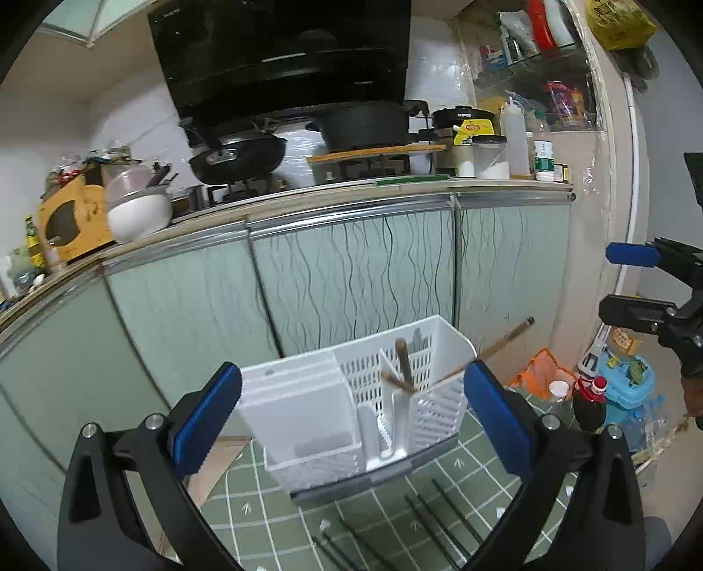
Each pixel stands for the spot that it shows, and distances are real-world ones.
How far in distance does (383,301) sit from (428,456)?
1.247 ft

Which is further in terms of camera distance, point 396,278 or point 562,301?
point 562,301

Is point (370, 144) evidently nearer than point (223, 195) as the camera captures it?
Yes

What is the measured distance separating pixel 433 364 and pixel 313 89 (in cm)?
99.8

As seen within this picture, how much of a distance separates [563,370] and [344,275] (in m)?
0.706

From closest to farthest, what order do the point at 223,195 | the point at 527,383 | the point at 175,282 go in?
the point at 175,282, the point at 527,383, the point at 223,195

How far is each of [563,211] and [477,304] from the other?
403mm

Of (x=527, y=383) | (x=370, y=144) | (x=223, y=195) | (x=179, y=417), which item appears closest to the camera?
(x=179, y=417)

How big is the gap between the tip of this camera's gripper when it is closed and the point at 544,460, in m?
0.098

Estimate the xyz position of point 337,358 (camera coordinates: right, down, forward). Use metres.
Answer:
(-0.015, 0.074, 0.289)

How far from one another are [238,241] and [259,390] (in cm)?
38.4

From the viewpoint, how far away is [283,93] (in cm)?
79.1

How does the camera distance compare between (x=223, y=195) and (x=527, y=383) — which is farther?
(x=223, y=195)

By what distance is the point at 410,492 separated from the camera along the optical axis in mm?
269

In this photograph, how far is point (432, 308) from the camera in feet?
2.121

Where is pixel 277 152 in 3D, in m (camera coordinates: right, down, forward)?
(-0.224, -0.419, 0.721)

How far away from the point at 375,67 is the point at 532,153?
2.037 feet

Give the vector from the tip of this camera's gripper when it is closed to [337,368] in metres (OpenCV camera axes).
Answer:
(-0.013, 0.040, 0.122)

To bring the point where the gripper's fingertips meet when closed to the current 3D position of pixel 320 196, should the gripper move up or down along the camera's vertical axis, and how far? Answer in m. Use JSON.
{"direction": "up", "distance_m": 0.225}

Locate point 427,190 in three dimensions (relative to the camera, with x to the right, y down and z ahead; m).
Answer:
(0.163, -0.214, 0.535)

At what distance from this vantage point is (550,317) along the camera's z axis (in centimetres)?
72.0

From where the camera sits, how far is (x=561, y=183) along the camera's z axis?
1.892 feet

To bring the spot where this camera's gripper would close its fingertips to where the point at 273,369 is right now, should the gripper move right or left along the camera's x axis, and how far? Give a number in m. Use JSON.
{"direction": "left", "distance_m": 0.080}

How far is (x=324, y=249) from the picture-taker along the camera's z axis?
0.560 metres

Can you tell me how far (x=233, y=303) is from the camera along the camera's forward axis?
22.76 inches

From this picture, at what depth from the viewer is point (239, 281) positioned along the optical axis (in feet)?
1.840

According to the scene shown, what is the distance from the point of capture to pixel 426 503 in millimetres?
248
